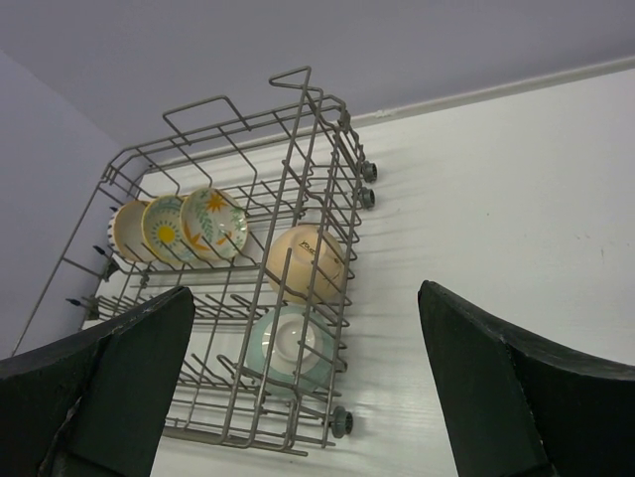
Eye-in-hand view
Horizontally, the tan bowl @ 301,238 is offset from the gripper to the left.
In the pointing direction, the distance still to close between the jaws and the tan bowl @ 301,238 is 9.4 inches.
